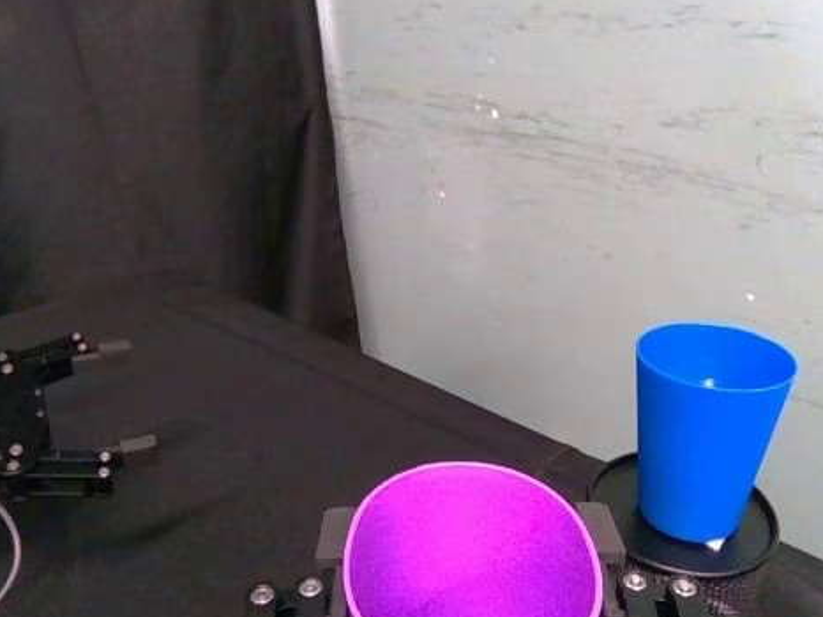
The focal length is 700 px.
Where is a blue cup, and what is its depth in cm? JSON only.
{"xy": [705, 400], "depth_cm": 26.6}
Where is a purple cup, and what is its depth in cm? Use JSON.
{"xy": [474, 570], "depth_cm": 16.7}
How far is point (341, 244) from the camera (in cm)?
102.5
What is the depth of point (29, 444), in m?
0.36
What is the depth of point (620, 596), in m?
0.14
